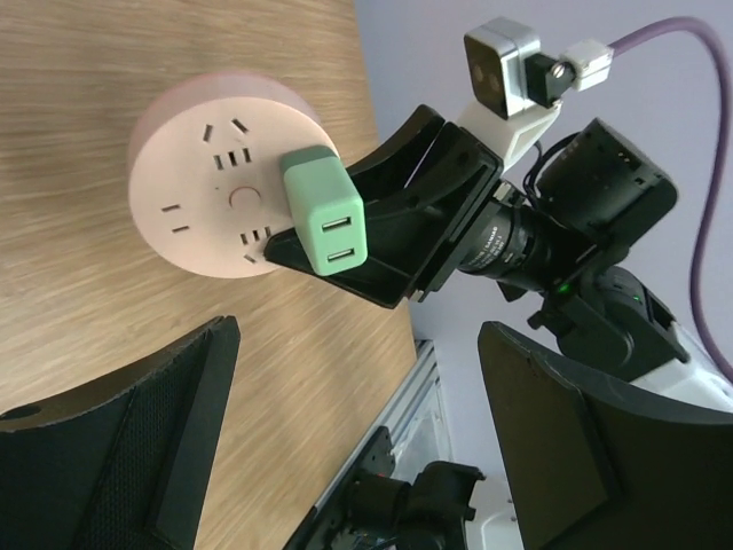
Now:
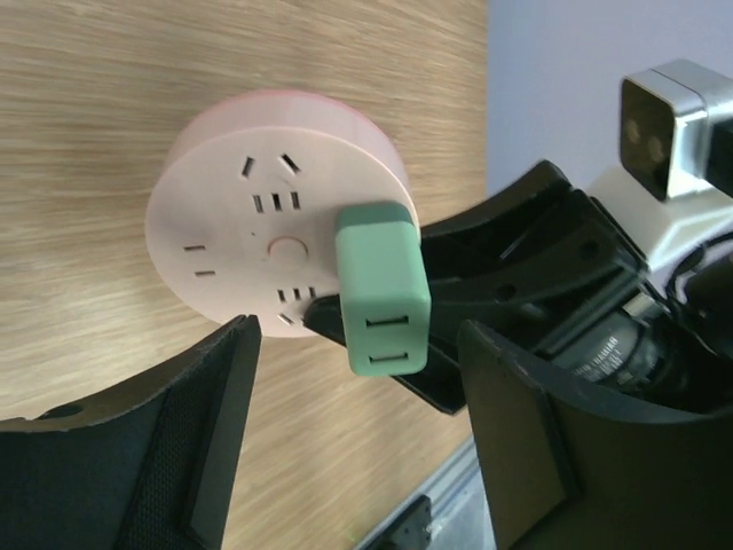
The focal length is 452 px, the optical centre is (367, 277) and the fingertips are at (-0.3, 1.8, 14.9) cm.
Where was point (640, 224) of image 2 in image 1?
[495, 138]
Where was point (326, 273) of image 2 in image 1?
[277, 212]
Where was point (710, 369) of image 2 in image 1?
[565, 239]
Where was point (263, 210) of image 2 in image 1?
[223, 167]
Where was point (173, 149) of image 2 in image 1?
[139, 131]
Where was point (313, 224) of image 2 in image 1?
[262, 172]
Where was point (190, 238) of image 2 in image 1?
[166, 201]
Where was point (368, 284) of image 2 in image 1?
[317, 200]
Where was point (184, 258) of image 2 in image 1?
[163, 219]
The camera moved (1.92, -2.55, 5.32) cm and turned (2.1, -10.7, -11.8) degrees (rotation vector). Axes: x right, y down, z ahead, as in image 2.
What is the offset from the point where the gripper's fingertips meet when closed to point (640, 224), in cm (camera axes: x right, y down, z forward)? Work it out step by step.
In image 1: (495, 138)
Lens distortion: small
Without the rotation = (495, 138) rotated by (-2.1, 10.7, 11.8) degrees = (617, 186)
Disparity in y = 186 - 224 = -38 px
Pixels from centre = 186 - 277 = -91 px
Depth = (focal length * move down - pixels from centre * move ahead) / disparity = (452 * (-2.55) - (-91) * 5.32) / (-38) = (-1152.6 - (-484.12)) / (-38) = -668.48 / (-38) = 17.6 cm
Right of the camera = (x - centre x) * depth / focal length = (640 - 367) * 17.6 / 452 = 10.6 cm
Down from the camera = (y - centre y) * depth / focal length = (224 - 277) * 17.6 / 452 = -2.1 cm
Offset = (right, down, depth) - fingertips = (10.6, -2.1, 17.6) - (-0.3, 1.8, 14.9) = (10.9, -3.9, 2.7) cm
Between the fingers? no
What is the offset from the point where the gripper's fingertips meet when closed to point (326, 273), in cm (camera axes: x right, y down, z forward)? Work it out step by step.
In image 1: (277, 212)
Lens distortion: small
Without the rotation = (277, 212) rotated by (-2.1, 10.7, 11.8) degrees = (375, 222)
Disparity in y = 222 - 273 = -51 px
Pixels from centre = 222 - 277 = -55 px
Depth = (focal length * move down - pixels from centre * move ahead) / disparity = (452 * (-2.55) - (-55) * 5.32) / (-51) = (-1152.6 - (-292.6)) / (-51) = -860 / (-51) = 16.9 cm
Right of the camera = (x - centre x) * depth / focal length = (326 - 367) * 16.9 / 452 = -1.5 cm
Down from the camera = (y - centre y) * depth / focal length = (273 - 277) * 16.9 / 452 = -0.1 cm
Offset = (right, down, depth) - fingertips = (-1.5, -0.1, 16.9) - (-0.3, 1.8, 14.9) = (-1.2, -1.9, 2.0) cm
Between the fingers? no
